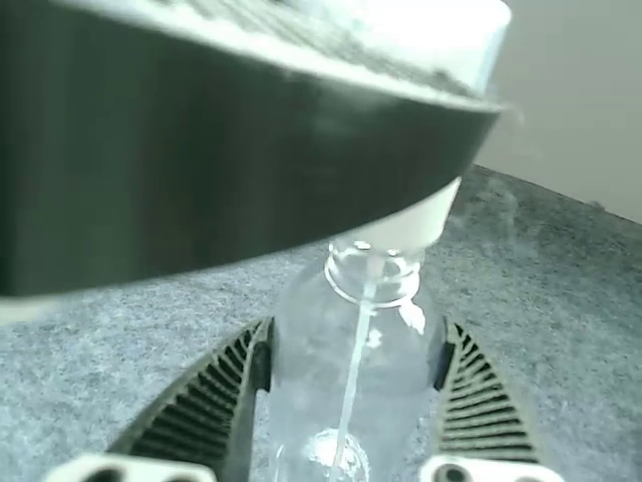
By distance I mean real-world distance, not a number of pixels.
- how far the spot at (x=572, y=414) from the spot at (x=589, y=61)
- 28.0 cm
- Which lies at a shorter distance from the camera: the spot at (x=228, y=435) or the spot at (x=572, y=414)?
- the spot at (x=228, y=435)
- How far is the spot at (x=195, y=396) away from the spot at (x=369, y=345)?
- 3.8 cm
- The spot at (x=266, y=278) is how far from the camera?
- 28.9 cm
- Give the depth of the spot at (x=369, y=345) relative to the camera.
- 10.2 cm
- Judging by depth only, is the spot at (x=365, y=350) nearer to the viewer than the spot at (x=589, y=61)? Return a boolean.
- true
